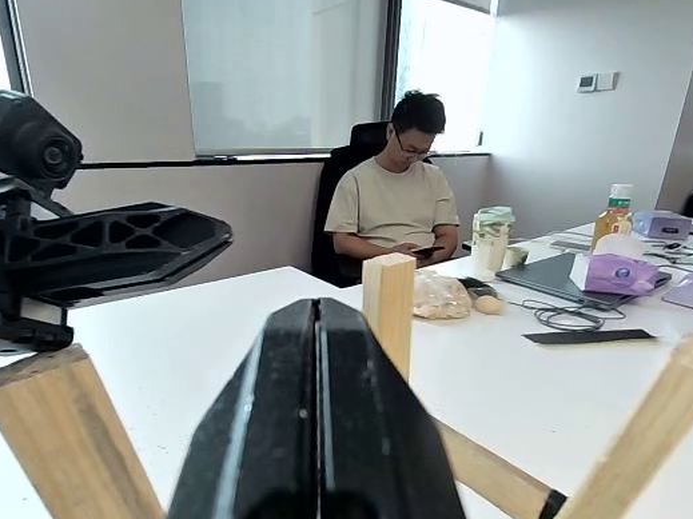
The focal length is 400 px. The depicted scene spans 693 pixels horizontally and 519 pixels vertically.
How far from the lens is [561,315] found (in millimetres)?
672

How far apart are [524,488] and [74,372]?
18.5 cm

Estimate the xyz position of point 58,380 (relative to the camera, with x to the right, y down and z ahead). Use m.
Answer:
(-0.111, 0.047, 0.148)

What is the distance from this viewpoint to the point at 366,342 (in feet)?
0.241

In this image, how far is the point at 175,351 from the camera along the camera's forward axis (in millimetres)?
549

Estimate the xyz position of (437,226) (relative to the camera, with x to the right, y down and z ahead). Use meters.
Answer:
(0.324, -0.118, 1.482)

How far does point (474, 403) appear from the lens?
0.452 m

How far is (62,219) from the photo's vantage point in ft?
0.467

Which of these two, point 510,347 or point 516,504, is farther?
point 510,347

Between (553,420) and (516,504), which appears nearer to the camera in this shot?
(516,504)

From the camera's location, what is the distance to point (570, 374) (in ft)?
1.679

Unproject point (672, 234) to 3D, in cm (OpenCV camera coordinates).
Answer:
(85.1, -6.4, 111.4)

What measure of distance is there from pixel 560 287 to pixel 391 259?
2.332 ft

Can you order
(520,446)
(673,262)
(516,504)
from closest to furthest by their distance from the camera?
(516,504) < (520,446) < (673,262)

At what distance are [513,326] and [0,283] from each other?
63.4cm

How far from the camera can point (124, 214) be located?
0.135 metres

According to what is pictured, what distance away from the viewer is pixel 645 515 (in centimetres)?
32.3

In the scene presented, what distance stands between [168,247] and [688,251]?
47.70 inches

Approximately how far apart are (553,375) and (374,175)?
102.0cm

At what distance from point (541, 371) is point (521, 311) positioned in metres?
0.179

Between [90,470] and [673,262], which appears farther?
[673,262]

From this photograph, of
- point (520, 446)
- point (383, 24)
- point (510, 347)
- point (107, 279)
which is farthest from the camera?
point (383, 24)

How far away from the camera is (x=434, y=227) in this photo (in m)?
1.481
